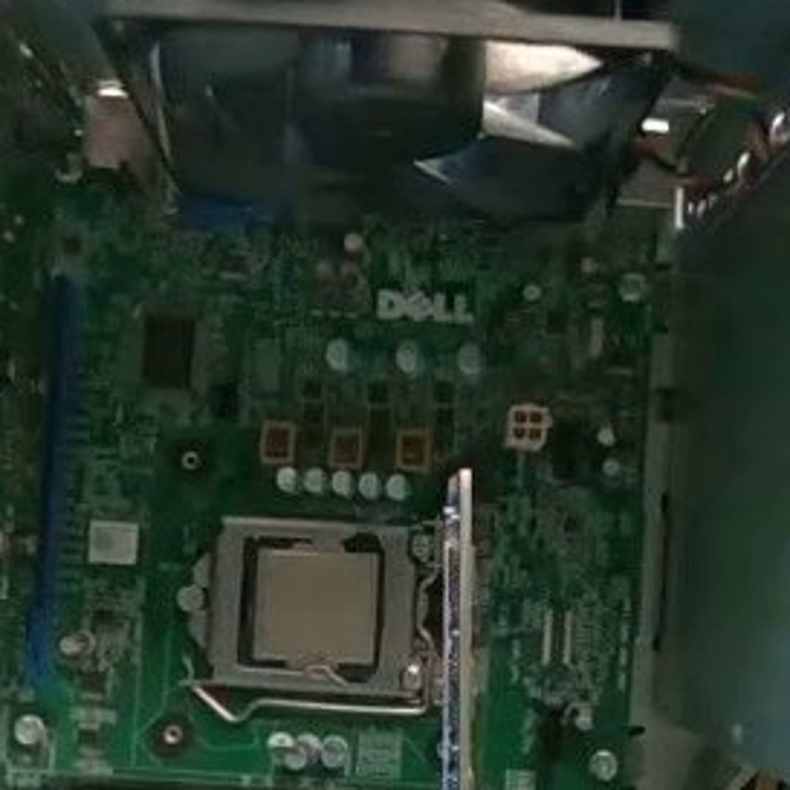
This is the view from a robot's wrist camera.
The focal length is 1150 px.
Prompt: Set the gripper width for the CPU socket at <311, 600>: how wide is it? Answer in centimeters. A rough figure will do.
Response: 6 cm

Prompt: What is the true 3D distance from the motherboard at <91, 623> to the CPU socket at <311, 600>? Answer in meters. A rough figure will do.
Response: 0.06 m

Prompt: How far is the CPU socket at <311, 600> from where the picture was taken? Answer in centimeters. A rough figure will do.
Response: 31 cm

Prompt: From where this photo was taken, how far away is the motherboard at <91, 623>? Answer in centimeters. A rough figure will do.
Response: 31 cm

